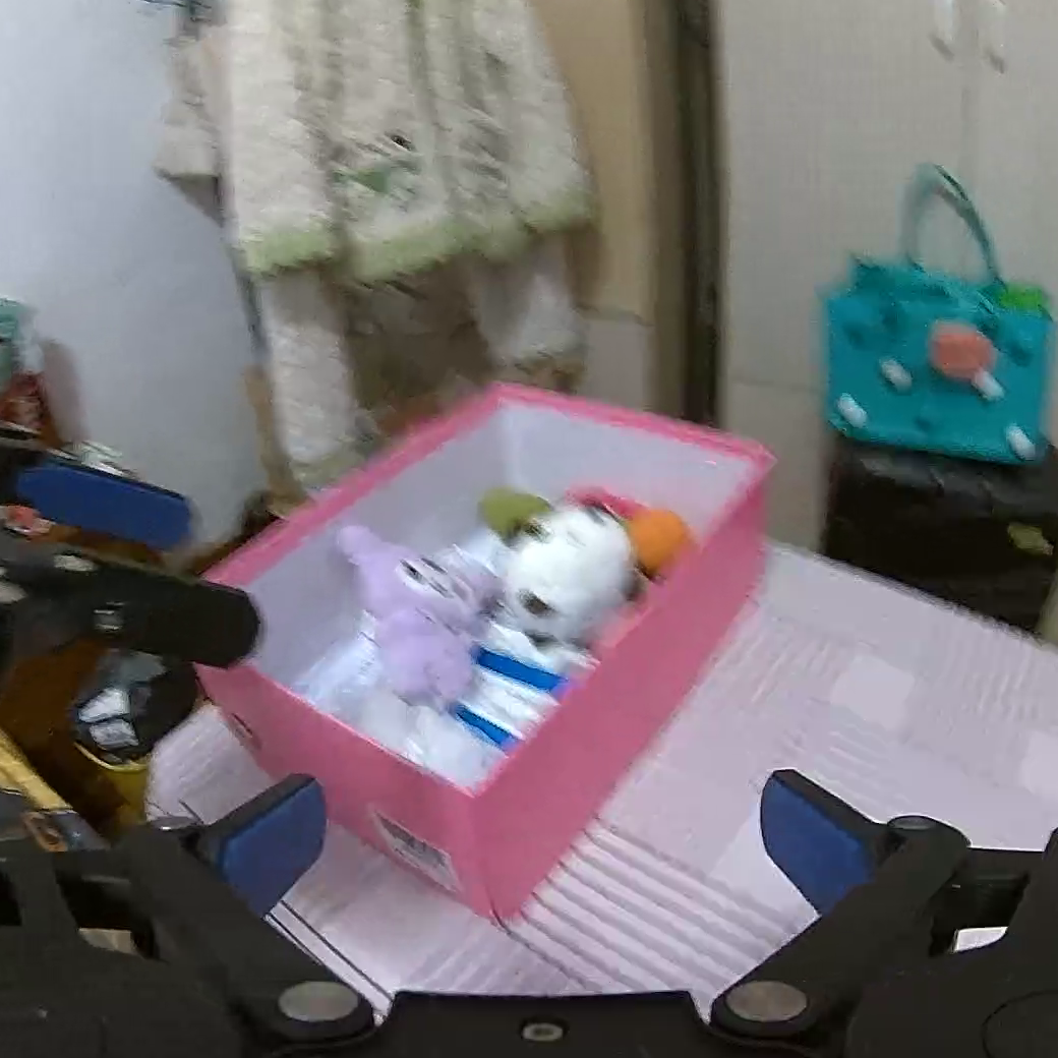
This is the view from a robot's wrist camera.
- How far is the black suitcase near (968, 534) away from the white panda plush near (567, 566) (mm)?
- ~705mm.
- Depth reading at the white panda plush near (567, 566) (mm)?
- ~411mm.
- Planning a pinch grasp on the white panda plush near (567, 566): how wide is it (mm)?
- ~78mm.
